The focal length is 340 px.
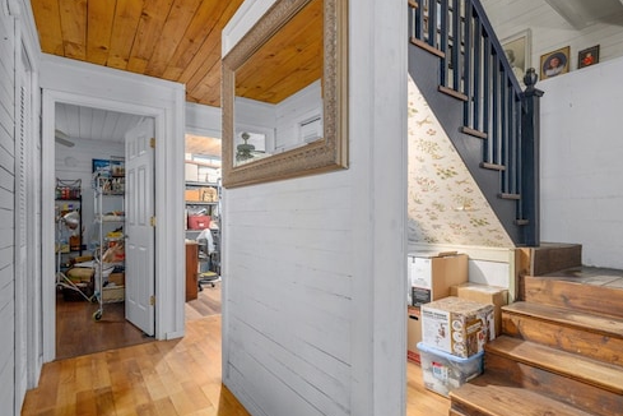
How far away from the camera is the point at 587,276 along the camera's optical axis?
8.04ft

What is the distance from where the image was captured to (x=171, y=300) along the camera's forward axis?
9.53 ft

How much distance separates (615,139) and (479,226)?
5.24 ft

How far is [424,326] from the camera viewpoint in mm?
2126

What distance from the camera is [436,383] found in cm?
201

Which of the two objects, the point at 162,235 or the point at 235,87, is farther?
the point at 162,235

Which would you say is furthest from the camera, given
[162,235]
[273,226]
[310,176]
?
[162,235]

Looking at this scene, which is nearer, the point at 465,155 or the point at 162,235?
the point at 465,155

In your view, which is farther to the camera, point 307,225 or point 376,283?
point 307,225

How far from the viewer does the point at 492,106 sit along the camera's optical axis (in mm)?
2266

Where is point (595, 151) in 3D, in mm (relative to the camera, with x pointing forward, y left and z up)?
(3038, -2455, 482)

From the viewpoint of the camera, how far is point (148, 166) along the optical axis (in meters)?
3.03

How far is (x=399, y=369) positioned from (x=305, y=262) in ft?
1.73

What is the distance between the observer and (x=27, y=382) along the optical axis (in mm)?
1979

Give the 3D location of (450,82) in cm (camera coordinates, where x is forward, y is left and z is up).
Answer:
(227, -89, 80)

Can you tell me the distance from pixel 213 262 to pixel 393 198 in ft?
17.6

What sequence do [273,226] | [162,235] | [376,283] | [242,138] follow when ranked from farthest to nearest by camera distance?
[162,235] → [242,138] → [273,226] → [376,283]

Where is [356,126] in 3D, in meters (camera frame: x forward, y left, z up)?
(1.15, -0.15, 0.26)

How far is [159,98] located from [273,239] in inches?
81.7

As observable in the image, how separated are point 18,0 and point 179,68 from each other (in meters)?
1.31

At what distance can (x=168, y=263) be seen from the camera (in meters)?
2.93

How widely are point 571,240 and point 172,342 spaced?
12.0 feet

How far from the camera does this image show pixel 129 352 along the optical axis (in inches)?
102
